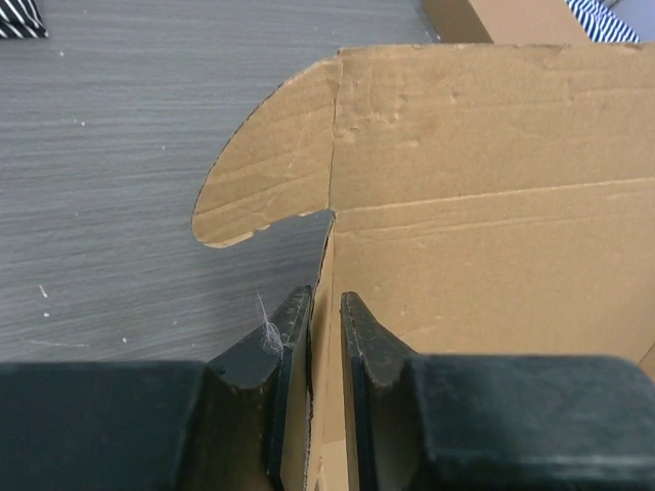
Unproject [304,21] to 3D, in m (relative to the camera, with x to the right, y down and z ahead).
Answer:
(-0.027, -0.258, 0.455)

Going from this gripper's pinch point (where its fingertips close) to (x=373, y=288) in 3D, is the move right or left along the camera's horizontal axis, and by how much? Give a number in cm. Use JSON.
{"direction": "right", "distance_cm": 2.3}

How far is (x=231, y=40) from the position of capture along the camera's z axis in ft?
1.36

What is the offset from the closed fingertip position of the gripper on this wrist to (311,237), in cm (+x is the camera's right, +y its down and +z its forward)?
(-1.3, -2.6, 22.3)

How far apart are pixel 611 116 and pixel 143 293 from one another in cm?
31.1

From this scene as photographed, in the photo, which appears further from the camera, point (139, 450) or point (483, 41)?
point (483, 41)

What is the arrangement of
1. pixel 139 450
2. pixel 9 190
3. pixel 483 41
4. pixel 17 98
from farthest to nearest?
1. pixel 483 41
2. pixel 17 98
3. pixel 9 190
4. pixel 139 450

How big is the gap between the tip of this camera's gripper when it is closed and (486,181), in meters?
0.09

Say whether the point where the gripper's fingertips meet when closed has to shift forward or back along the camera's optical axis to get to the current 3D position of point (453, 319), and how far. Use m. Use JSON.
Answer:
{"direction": "forward", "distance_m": 0.065}

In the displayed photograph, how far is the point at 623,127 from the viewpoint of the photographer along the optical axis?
17.0cm

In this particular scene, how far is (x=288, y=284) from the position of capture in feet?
1.15

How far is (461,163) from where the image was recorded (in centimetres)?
16.1

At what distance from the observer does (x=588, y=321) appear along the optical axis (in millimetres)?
244

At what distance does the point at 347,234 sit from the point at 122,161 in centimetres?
25.6

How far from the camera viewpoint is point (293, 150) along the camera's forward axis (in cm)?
14.0

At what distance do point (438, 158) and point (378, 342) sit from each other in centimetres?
9.2

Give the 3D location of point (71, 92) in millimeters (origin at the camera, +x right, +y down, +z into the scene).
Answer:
(-220, -133, 339)

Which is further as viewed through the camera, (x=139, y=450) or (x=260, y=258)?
(x=260, y=258)

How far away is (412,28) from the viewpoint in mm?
517

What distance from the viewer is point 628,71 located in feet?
0.51

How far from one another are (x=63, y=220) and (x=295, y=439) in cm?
30.0

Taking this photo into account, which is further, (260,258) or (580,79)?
(260,258)

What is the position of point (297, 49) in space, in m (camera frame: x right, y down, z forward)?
(-0.034, -0.218, 0.439)

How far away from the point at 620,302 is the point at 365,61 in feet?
0.72

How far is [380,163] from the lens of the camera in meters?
0.15

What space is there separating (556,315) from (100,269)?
1.040 feet

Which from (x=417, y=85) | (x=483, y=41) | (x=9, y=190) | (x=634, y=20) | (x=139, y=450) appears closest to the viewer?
(x=139, y=450)
